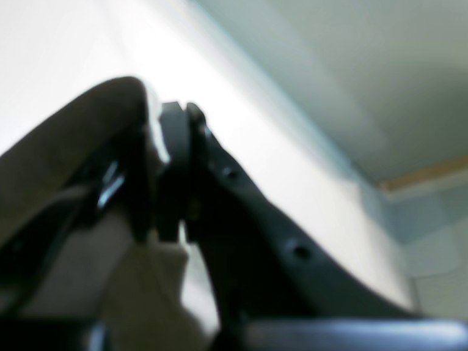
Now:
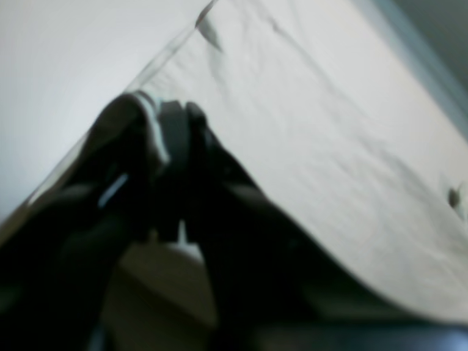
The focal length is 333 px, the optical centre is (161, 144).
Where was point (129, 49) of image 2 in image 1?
out of view
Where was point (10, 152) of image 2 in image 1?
out of view
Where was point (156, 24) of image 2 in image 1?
out of view
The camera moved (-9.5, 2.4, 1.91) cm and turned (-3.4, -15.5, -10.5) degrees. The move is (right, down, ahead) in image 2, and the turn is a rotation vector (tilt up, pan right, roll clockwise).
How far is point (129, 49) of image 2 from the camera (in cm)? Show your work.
In image 1: out of view, so can't triangulate
Estimated depth ≈ 28.4 cm
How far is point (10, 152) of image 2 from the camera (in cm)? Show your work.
In image 1: out of view, so can't triangulate
Estimated depth ≈ 21.1 cm
